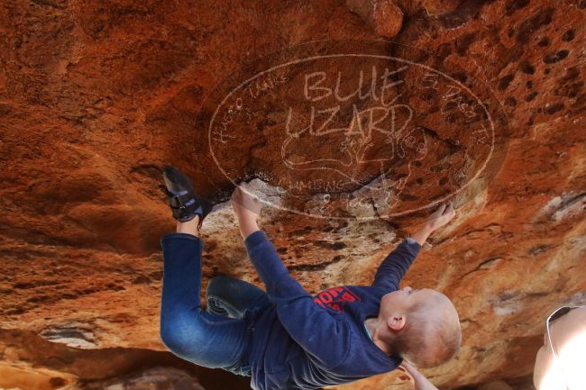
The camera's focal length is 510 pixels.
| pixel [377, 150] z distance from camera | 1.181 meters |
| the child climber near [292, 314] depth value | 1.038 meters |
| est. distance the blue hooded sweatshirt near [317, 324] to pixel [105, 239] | 0.673 meters |
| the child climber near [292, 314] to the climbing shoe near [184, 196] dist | 0.344 meters |
